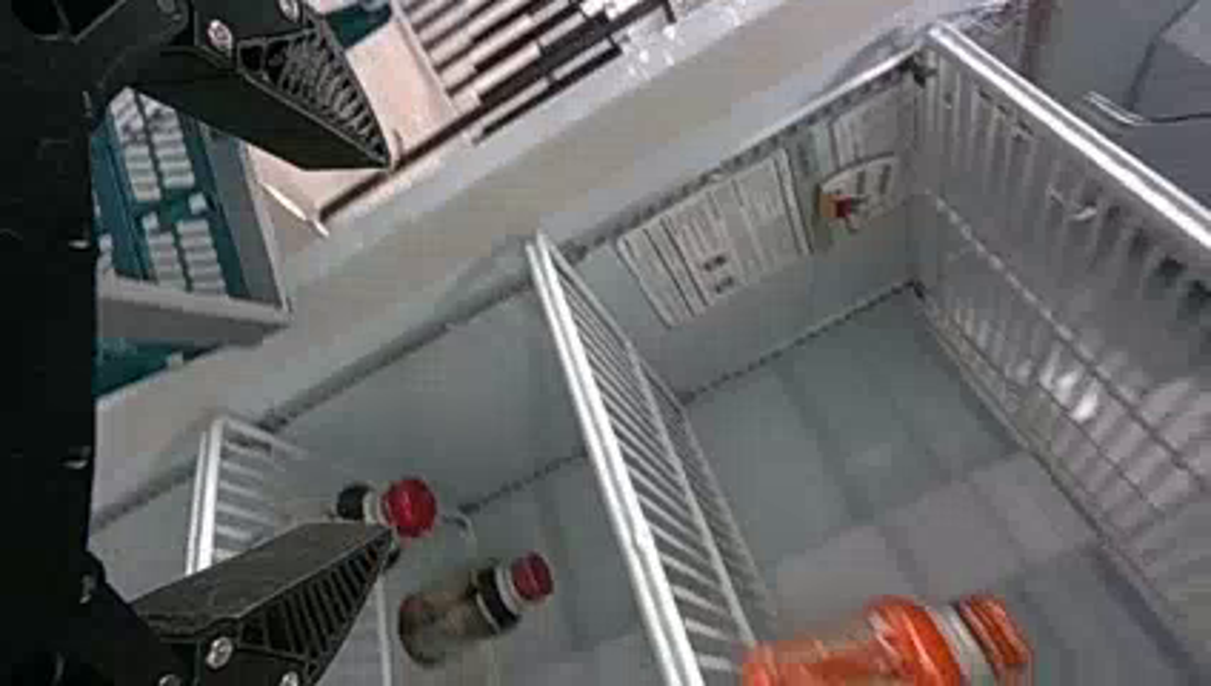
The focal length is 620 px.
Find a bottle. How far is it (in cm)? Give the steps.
Pixel: (915, 644)
Endpoints: (786, 640), (1023, 640)
Span in pixels = 1023 - 786 = 237 px
Actual span ≈ 10.8 cm
Depth = focal length * actual span / span in pixels = 620 * 10.8 / 237 = 28.3 cm
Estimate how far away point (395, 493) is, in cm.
40.6
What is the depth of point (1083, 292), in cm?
37.6
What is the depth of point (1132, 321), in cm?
34.7
